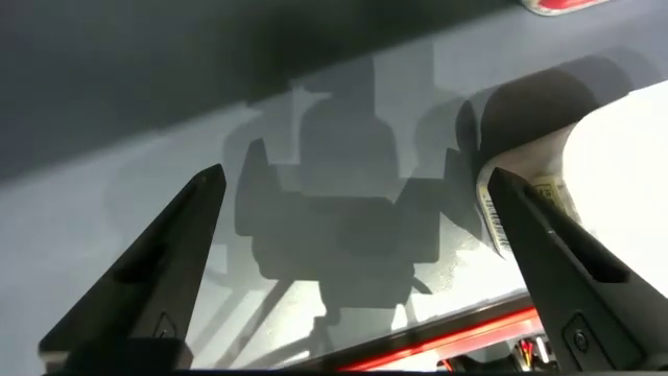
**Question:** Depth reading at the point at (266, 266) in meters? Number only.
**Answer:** 0.170

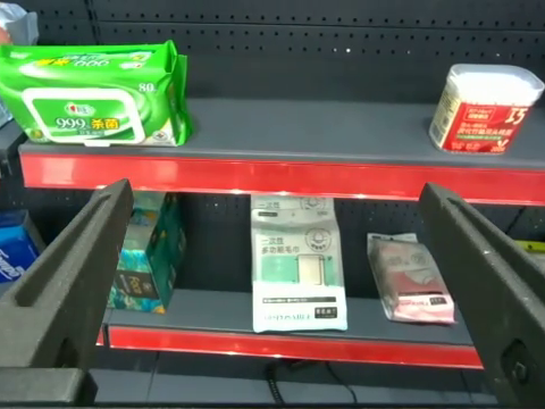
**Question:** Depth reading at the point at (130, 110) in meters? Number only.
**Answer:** 0.374

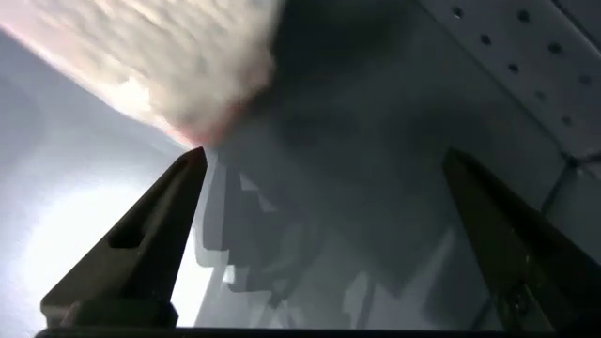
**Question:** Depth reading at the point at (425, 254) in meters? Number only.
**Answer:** 0.186

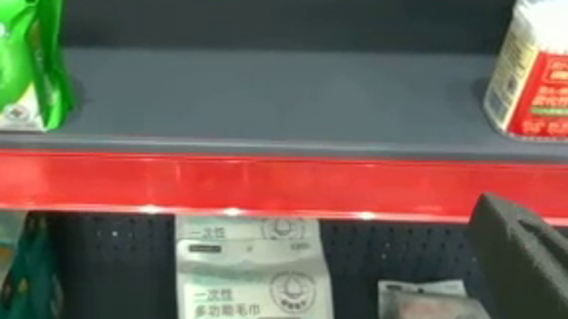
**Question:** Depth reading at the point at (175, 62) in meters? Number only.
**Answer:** 0.515

